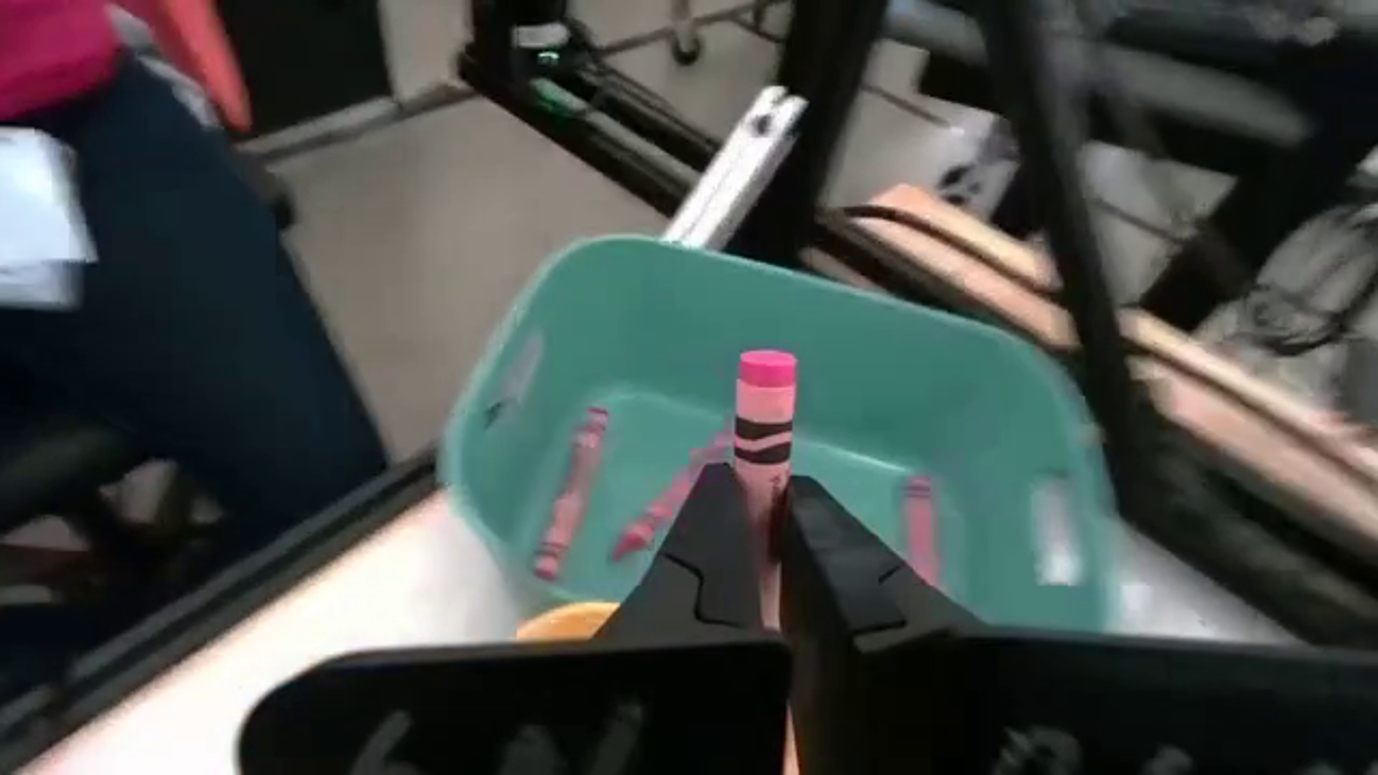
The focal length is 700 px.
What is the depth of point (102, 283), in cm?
47.0
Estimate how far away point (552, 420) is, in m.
0.288
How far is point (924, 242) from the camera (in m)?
0.432
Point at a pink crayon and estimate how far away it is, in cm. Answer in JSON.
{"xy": [567, 513], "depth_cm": 27.2}
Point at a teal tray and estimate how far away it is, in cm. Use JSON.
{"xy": [935, 399], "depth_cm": 29.5}
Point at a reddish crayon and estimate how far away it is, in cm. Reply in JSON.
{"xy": [920, 524], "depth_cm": 29.2}
